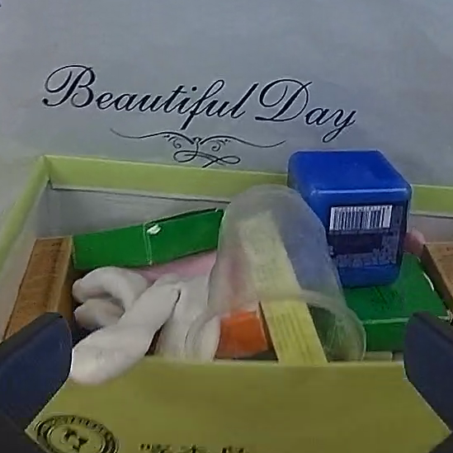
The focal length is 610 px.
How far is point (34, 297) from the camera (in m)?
0.294
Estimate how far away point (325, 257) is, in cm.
27.8
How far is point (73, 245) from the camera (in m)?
0.330
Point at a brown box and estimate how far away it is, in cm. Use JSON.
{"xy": [448, 261], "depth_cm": 31.9}
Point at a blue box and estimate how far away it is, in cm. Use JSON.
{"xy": [356, 195], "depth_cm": 28.8}
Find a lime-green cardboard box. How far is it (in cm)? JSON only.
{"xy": [228, 426], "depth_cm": 23.2}
